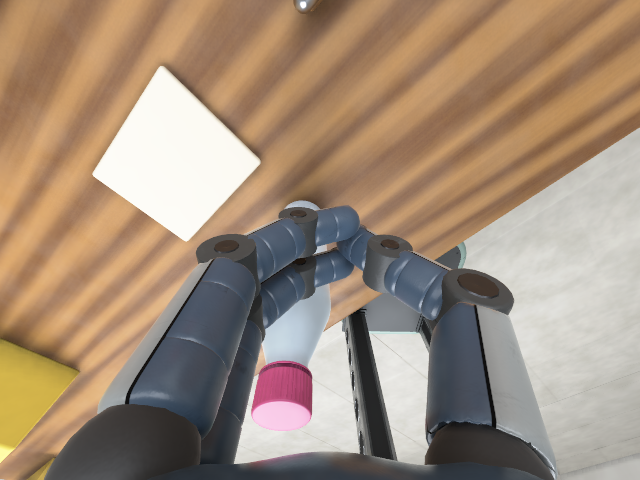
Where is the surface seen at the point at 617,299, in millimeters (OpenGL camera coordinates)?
(1737, -347, -1458)

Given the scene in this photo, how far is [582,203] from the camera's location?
3.786 feet

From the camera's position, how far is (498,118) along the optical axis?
11.02 inches

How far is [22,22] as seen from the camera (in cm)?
23.3

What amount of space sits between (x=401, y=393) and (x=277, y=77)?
223.7cm

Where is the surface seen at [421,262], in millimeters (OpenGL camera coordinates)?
(37, -8, -91)

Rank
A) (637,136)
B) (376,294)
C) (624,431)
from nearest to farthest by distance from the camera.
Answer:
(376,294), (637,136), (624,431)

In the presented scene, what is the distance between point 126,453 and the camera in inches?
1.28

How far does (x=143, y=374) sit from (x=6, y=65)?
0.404 m

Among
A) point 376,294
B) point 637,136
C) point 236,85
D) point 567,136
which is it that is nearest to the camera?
point 236,85

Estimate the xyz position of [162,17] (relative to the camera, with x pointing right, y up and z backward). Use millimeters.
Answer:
(-147, 208, -233)

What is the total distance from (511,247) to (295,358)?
149.4 cm

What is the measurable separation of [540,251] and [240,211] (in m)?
1.565

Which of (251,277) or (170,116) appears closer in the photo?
(251,277)

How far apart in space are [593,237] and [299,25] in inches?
67.82

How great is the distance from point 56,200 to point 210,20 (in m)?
0.294

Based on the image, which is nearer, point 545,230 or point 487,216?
point 487,216

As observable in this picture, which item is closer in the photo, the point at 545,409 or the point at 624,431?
the point at 545,409

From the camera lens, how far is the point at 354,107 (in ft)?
0.894

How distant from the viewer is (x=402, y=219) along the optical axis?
34.0cm

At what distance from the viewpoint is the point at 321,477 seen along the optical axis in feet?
0.097

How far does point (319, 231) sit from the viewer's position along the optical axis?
0.331 ft

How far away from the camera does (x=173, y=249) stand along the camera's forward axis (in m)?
0.359
